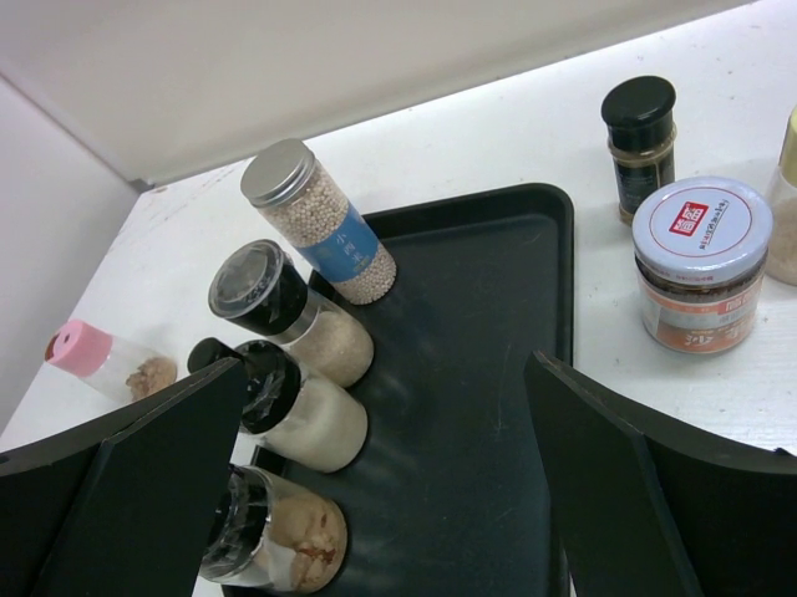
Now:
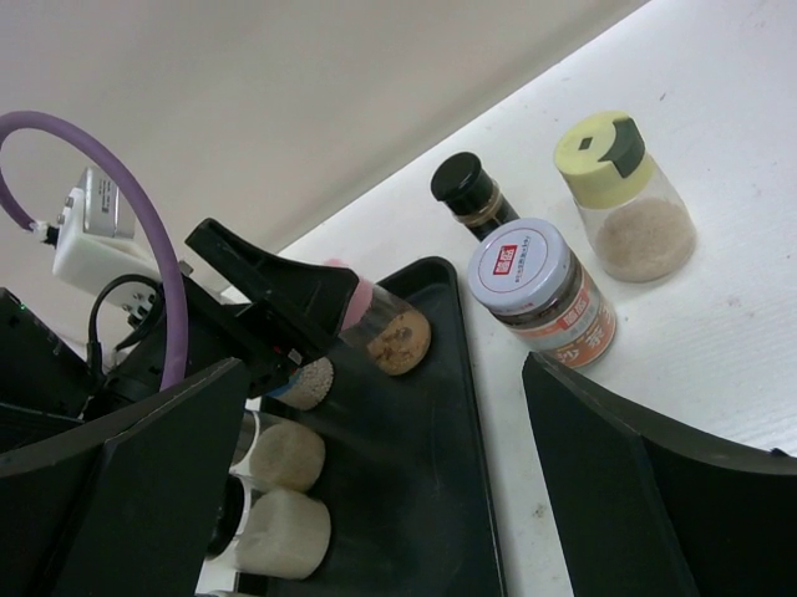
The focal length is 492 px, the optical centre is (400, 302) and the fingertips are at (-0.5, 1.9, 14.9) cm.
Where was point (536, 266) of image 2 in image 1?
[732, 237]
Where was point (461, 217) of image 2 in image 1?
[618, 151]
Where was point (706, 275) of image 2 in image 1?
out of view
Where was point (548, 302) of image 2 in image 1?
[728, 281]
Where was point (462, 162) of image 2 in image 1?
[654, 89]
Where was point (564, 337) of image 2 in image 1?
[711, 322]
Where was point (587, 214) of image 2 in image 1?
[781, 189]
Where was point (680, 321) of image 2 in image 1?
out of view
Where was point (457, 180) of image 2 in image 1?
[640, 110]
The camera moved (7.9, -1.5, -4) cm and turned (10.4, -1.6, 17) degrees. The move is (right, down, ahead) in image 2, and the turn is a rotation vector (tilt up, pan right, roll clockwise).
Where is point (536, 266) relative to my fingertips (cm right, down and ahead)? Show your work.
In image 1: (732, 237)
Lens distortion: small
With the camera's turn undone = (732, 237) rotated by (-10.4, 1.6, -17) degrees = (723, 230)
Disparity in x = 723 - 536 = 187 px
Pixels from centre = 723 - 400 = 323 px
Depth = (focal length · move right - pixels from centre · move ahead) / disparity = (492 · 7.9 - 323 · (-4)) / 187 = (3886.8 - (-1292)) / 187 = 5178.8 / 187 = 27.7 cm
Right of the camera = (x - centre x) · depth / focal length = (536 - 400) · 27.7 / 492 = 7.7 cm
Down from the camera = (y - centre y) · depth / focal length = (266 - 302) · 27.7 / 492 = -2.0 cm
From the fingertips = (right, down, depth) - fingertips = (7.7, -2.0, 27.7) - (-0.5, 1.9, 14.9) = (8.2, -3.9, 12.8) cm
Between the fingers? no
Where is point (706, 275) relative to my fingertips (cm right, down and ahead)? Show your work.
In image 1: out of view, so can't triangulate
Depth by eye ≈ 30.8 cm
Right of the camera ≈ 19.4 cm
Down from the camera ≈ -1.7 cm
From the fingertips = (right, down, depth) - fingertips = (19.4, -1.7, 30.8) - (-0.5, 1.9, 14.9) = (19.9, -3.6, 15.9) cm
Between the fingers? no
